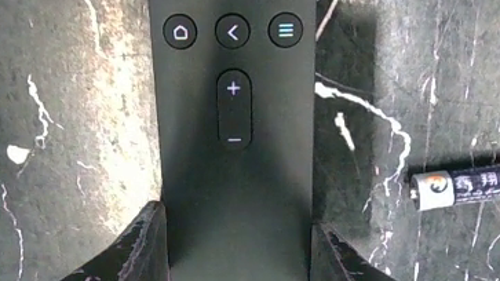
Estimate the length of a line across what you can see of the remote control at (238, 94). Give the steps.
Actual span ≈ 3.7 cm
Edges: (156, 94), (313, 94)
Span in pixels = 313 - 156 = 157 px
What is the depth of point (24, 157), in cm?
15.1
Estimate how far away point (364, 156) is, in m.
0.147
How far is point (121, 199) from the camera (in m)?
0.154
